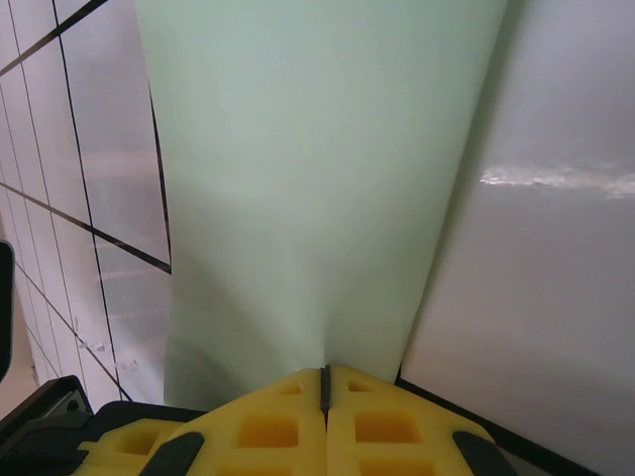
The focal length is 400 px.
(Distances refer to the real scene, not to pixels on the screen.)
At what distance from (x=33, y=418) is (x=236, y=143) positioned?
0.388 feet

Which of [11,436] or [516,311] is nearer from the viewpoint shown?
[516,311]

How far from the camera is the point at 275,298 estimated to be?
0.10 meters

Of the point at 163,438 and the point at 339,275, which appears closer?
the point at 339,275

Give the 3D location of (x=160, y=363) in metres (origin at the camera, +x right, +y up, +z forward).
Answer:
(-0.073, -0.058, 0.183)

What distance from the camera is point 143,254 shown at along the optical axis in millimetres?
170

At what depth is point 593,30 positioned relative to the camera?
4.8 cm

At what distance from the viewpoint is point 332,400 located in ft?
0.24

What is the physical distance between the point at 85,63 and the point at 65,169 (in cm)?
8.5

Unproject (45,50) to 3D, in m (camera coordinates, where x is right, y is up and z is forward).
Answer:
(-0.148, 0.102, 0.217)

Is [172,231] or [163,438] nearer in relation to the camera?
[163,438]

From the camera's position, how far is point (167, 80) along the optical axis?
125mm

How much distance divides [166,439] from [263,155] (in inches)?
3.37

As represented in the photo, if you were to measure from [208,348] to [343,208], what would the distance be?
87mm

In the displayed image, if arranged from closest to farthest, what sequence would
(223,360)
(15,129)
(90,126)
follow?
(223,360) → (90,126) → (15,129)

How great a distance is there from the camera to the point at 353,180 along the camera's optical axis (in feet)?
0.25

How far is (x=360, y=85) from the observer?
0.07 meters

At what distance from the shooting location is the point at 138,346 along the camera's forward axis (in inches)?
7.92

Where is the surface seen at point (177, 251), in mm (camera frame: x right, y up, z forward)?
(-50, -5, 143)

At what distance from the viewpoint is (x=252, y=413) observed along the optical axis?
0.229ft

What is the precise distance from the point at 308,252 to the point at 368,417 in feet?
0.12

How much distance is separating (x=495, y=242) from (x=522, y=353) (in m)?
0.02

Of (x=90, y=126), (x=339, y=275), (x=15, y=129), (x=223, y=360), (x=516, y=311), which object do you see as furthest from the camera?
(x=15, y=129)
